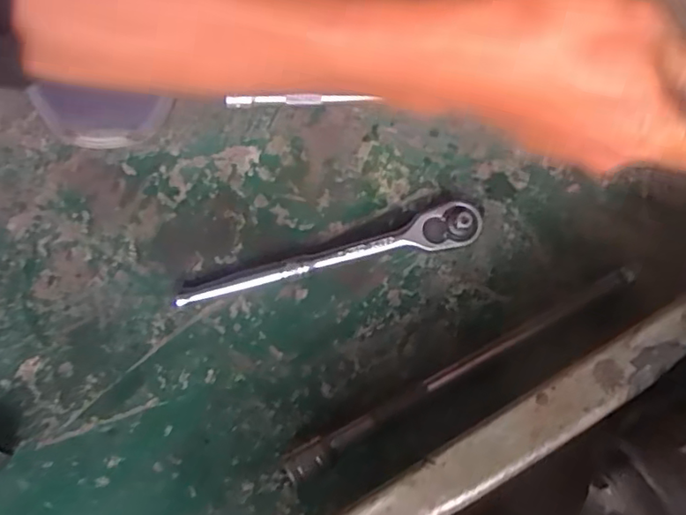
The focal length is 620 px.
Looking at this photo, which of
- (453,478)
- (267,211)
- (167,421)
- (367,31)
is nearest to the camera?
(367,31)

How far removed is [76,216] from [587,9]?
318 millimetres

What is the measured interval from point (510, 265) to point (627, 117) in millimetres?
175

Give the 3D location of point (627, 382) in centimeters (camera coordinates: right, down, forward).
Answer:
(12.7, 5.6, 27.7)

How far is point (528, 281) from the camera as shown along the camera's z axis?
39.8 centimetres

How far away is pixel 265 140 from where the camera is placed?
1.383 ft

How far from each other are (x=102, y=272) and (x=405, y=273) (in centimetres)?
19.1

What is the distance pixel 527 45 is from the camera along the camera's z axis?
8.88 inches

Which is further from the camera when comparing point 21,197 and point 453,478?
point 21,197

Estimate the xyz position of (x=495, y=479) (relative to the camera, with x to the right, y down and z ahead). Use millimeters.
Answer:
(65, 94, 263)

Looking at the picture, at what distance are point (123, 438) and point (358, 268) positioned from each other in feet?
0.57

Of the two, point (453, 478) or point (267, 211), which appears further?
point (267, 211)

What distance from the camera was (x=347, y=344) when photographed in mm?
383

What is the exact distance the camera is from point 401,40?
0.746 ft

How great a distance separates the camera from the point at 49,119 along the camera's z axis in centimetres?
38.0

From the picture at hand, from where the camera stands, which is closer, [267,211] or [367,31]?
[367,31]

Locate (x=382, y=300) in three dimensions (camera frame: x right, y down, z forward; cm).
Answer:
(2.5, 2.7, 39.1)

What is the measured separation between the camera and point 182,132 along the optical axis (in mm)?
420

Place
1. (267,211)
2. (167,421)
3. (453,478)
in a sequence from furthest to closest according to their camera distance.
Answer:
1. (267,211)
2. (167,421)
3. (453,478)

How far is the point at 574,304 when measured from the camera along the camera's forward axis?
39.3 centimetres

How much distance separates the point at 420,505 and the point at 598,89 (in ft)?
0.59

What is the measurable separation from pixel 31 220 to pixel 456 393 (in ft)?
0.95

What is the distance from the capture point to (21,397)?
0.36m
